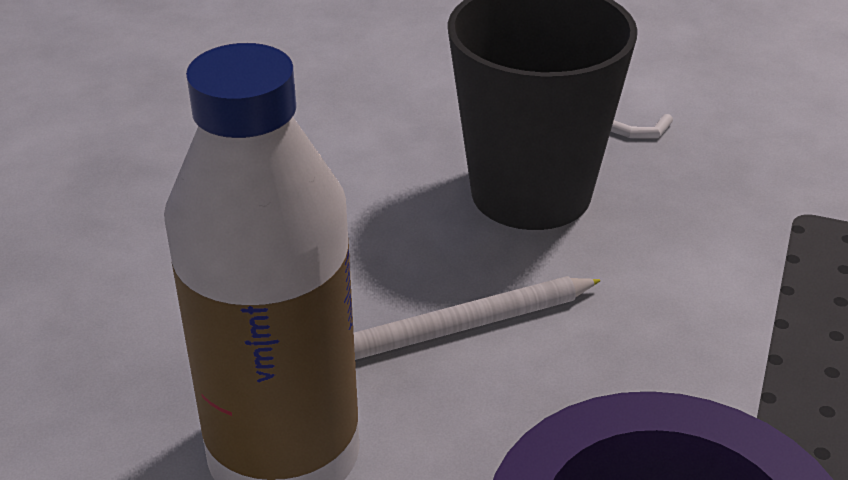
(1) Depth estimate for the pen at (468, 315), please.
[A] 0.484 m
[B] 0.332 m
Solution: [A]
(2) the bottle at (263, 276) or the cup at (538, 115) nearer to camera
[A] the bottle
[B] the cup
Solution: [A]
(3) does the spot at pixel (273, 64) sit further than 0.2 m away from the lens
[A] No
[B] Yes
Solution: [B]
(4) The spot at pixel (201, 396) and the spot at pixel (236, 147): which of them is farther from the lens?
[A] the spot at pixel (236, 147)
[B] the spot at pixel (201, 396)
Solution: [B]
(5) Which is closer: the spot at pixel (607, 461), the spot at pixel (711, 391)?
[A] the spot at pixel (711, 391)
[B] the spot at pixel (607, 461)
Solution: [B]
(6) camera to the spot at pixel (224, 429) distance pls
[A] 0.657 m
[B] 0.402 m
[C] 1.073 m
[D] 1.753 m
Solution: [B]
